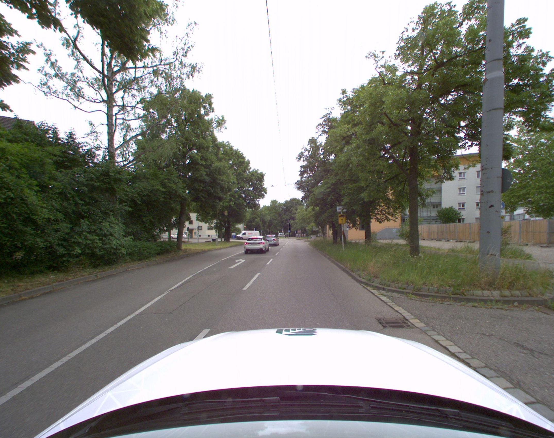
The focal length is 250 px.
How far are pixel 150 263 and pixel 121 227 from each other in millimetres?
2642

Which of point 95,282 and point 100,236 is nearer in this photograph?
point 95,282

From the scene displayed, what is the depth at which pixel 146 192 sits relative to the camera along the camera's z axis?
14.6 meters

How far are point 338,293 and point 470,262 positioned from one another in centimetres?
328

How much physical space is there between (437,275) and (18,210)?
1147 centimetres

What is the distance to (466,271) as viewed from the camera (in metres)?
5.58

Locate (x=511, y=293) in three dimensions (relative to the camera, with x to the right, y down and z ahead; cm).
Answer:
(496, 156, 486)

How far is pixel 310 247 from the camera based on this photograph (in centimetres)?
2941

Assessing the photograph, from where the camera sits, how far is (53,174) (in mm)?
9097

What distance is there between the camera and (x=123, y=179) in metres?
11.6

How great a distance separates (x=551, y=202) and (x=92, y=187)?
36.9 m

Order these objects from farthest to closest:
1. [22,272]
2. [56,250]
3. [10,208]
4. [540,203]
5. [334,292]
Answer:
[540,203] > [56,250] > [22,272] > [10,208] > [334,292]

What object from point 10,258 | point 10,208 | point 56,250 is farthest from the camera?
point 56,250

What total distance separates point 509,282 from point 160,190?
15915 millimetres

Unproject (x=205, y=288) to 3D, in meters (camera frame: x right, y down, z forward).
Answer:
(-2.12, 2.06, 7.48)

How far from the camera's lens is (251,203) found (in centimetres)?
4325

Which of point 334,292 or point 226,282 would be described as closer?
point 334,292

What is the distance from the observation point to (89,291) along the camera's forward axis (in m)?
7.47

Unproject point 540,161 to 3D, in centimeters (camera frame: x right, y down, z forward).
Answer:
(2791, -606, 2488)

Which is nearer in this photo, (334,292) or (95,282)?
(334,292)

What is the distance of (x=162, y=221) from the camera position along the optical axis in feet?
58.6

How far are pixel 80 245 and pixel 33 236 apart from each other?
1.93m

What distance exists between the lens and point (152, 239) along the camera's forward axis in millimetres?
16884
